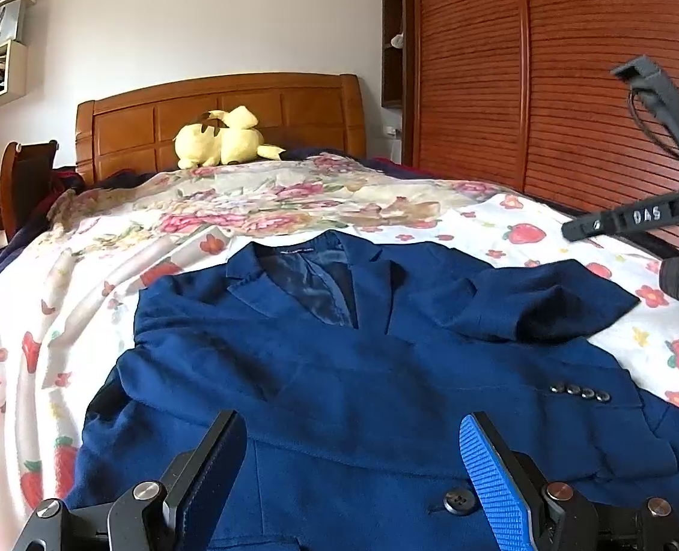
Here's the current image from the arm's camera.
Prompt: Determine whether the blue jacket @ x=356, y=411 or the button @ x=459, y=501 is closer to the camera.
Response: Going with the button.

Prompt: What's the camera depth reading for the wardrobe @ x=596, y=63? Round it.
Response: About 26 inches.

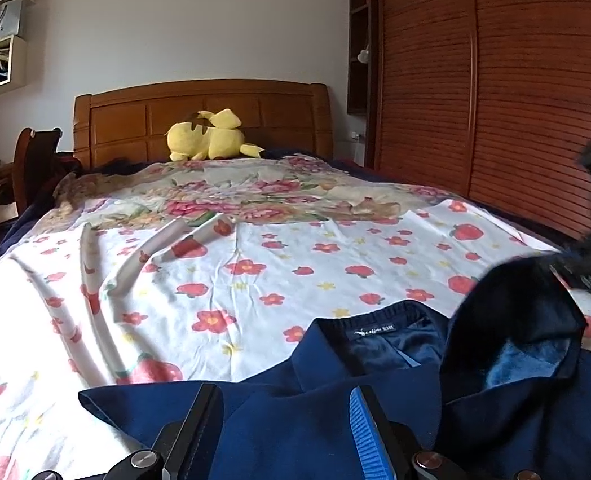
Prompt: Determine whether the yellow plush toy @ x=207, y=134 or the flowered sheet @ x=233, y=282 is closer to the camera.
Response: Going with the flowered sheet.

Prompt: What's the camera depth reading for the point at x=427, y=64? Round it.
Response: About 55 inches.

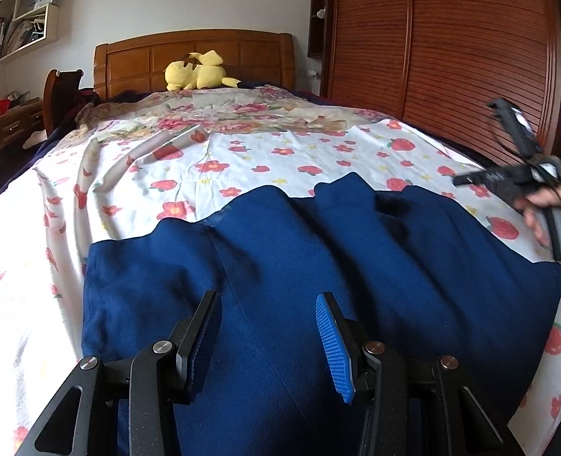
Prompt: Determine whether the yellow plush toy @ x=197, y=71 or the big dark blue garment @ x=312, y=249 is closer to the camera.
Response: Going with the big dark blue garment.

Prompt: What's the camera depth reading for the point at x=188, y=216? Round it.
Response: About 13 inches.

